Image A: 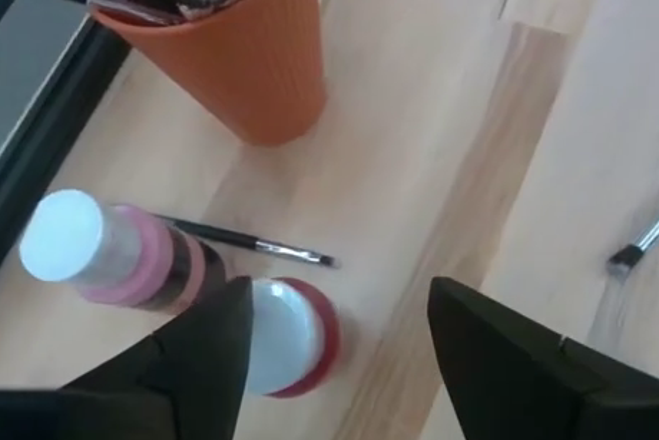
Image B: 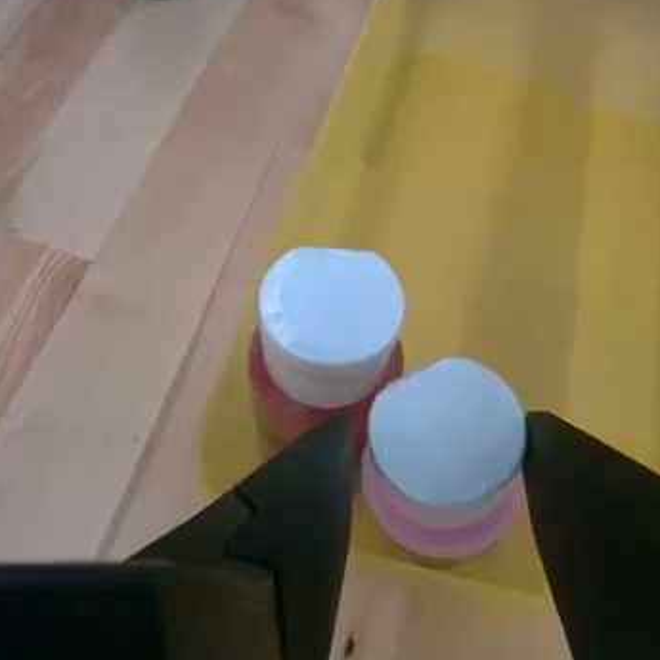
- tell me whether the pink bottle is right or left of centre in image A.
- Left
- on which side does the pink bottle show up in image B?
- Right
